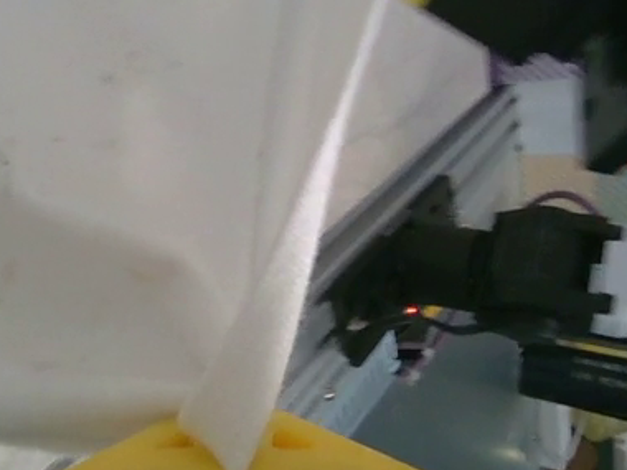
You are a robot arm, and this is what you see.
Work out how far the spot at pixel (563, 98) is from the camera's viewpoint. Report lengths in millimeters.
=> 723 mm
Work out how far the spot at pixel (431, 363) is from the camera's viewpoint. Report lengths in millimeters.
=> 608 mm
Work out how far the spot at pixel (612, 454) is from the camera's viewpoint. Report lengths in millimeters.
=> 1243 mm
Work out how far the spot at pixel (296, 269) is from the camera's viewpoint. Report lengths in millimeters.
=> 83 mm
Work out how far the spot at pixel (443, 449) is from the camera's viewpoint. Report lengths in millimeters.
=> 651 mm
